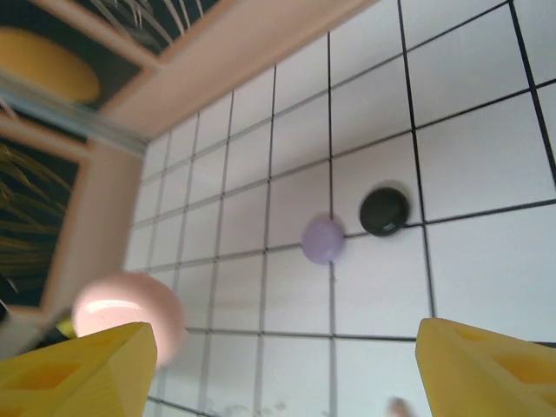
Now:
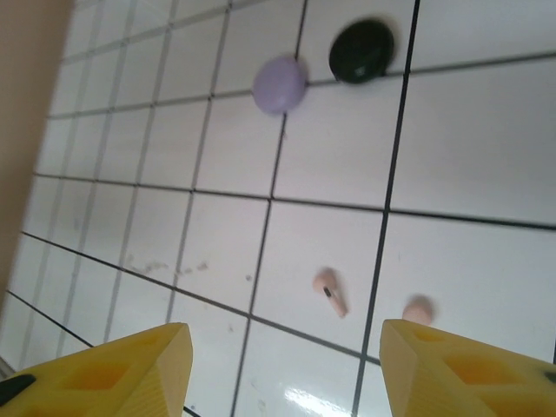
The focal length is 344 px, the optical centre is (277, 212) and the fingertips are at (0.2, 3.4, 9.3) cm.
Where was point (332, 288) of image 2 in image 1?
out of view
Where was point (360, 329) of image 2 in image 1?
out of view
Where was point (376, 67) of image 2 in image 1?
[399, 221]
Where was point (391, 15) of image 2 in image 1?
[400, 181]
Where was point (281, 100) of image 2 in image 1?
[328, 252]
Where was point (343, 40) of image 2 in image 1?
[369, 203]
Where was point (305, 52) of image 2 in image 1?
[338, 211]
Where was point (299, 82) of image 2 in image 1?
[338, 236]
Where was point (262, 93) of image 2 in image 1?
[311, 247]
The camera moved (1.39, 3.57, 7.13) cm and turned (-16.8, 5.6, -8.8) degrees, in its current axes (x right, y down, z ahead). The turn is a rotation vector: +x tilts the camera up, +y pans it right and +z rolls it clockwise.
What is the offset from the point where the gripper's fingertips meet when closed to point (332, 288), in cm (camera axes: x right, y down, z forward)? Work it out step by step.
Same point in image 1: out of view, so can't triangulate
Depth: about 24.5 cm
Right of the camera = (x - centre x) * depth / focal length = (332 - 277) * 24.5 / 344 = 3.9 cm
Down from the camera = (y - centre y) * depth / focal length = (288 - 212) * 24.5 / 344 = 5.4 cm
From the fingertips = (right, down, depth) - fingertips = (3.9, 5.4, 24.5) - (0.2, 3.4, 9.3) = (3.7, 2.0, 15.2) cm
Is that point where the fingertips would close? no
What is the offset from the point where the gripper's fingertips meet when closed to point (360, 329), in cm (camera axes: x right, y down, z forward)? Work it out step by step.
Same point in image 1: out of view, so can't triangulate
Depth: about 23.4 cm
Right of the camera = (x - centre x) * depth / focal length = (360 - 277) * 23.4 / 344 = 5.6 cm
Down from the camera = (y - centre y) * depth / focal length = (329 - 212) * 23.4 / 344 = 8.0 cm
From the fingertips = (right, down, depth) - fingertips = (5.6, 8.0, 23.4) - (0.2, 3.4, 9.3) = (5.4, 4.6, 14.1) cm
Is that point where the fingertips would close? no
